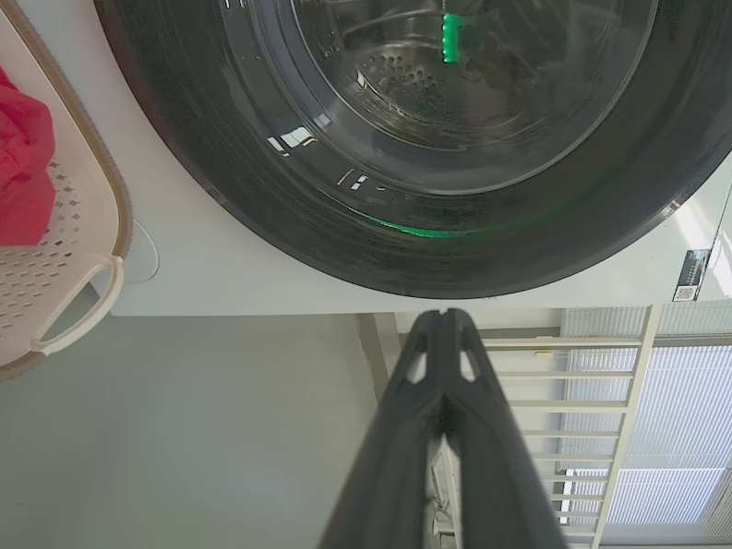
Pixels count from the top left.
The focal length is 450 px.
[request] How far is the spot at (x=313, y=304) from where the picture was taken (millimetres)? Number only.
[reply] 553
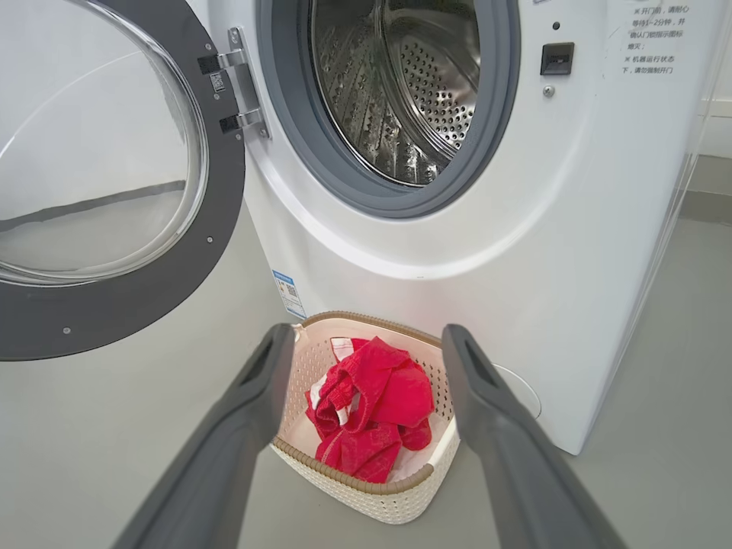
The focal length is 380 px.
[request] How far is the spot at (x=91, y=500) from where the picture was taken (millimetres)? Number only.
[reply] 576
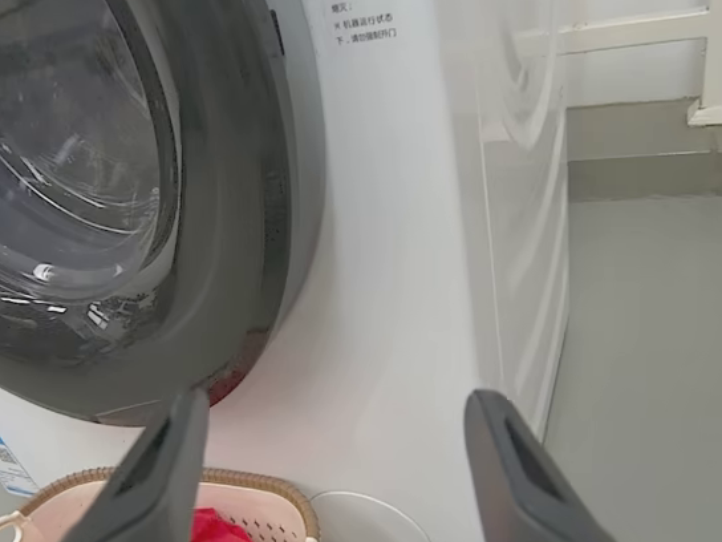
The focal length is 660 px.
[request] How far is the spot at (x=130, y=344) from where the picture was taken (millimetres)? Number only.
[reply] 465
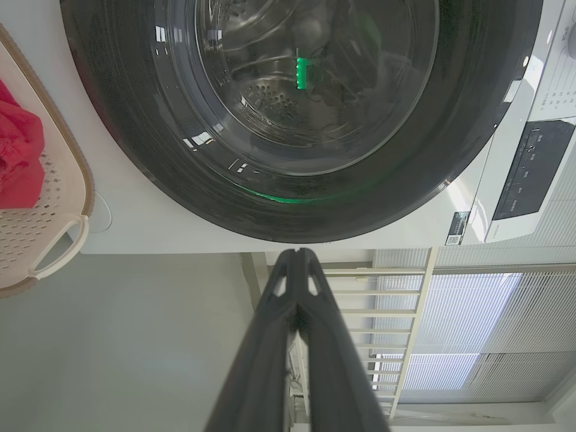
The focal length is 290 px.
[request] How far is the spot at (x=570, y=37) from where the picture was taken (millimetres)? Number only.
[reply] 346
